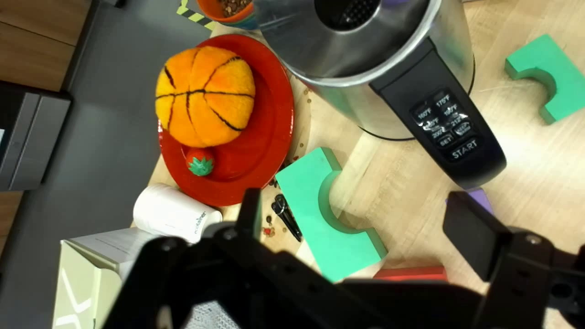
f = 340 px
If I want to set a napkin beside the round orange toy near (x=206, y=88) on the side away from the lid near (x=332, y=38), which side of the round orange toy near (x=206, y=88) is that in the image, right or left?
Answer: left
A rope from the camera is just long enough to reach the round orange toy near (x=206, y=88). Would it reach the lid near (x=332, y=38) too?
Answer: yes
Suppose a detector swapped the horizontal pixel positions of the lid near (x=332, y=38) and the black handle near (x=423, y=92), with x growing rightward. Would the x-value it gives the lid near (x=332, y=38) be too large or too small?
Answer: too large
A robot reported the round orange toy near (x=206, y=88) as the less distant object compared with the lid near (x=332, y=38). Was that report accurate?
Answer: no
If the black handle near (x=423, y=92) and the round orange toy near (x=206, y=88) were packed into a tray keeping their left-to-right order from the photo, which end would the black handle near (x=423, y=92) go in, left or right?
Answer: right
